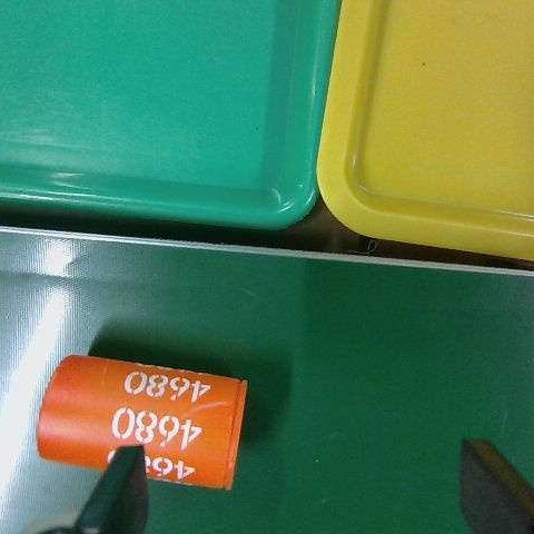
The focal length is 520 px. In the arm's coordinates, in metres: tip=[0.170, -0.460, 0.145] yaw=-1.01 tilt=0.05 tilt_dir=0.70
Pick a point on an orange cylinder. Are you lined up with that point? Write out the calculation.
Orange cylinder: at (105, 405)
Spot straight below the gripper: (289, 381)
Gap right in the image ≈ -0.077 m
Gap up in the image ≈ 0.000 m
Image right, in the arm's axes = (cos(yaw), sin(yaw)) = (cos(-1.01), sin(-1.01)) = (0.532, -0.847)
Image up, in the arm's axes = (-sin(yaw), cos(yaw)) = (0.847, 0.532)
Move = gap right × image right + gap up × image up = -0.077 × (0.532, -0.847) + 0.000 × (0.847, 0.532) = (-0.041, 0.065) m
Goal = tip + move = (0.170, -0.460) + (-0.041, 0.065) = (0.129, -0.395) m
Length of the move = √((-0.041)² + 0.065²) = 0.077 m
Lined up (within 0.02 m)? 0.077 ≥ 0.02, so no
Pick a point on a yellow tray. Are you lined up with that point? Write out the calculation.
Yellow tray: at (467, 138)
Spot straight below the gripper: (289, 381)
Gap right in the image ≈ 0.106 m
Gap up in the image ≈ 0.119 m
Image right, in the arm's axes = (cos(yaw), sin(yaw)) = (cos(-1.01), sin(-1.01)) = (0.532, -0.847)
Image up, in the arm's axes = (-sin(yaw), cos(yaw)) = (0.847, 0.532)
Move = gap right × image right + gap up × image up = 0.106 × (0.532, -0.847) + 0.119 × (0.847, 0.532) = (0.157, -0.026) m
Goal = tip + move = (0.170, -0.460) + (0.157, -0.026) = (0.327, -0.486) m
Length of the move = √(0.157² + (-0.026)²) = 0.159 m
Lined up (within 0.02 m)? 0.159 ≥ 0.02, so no
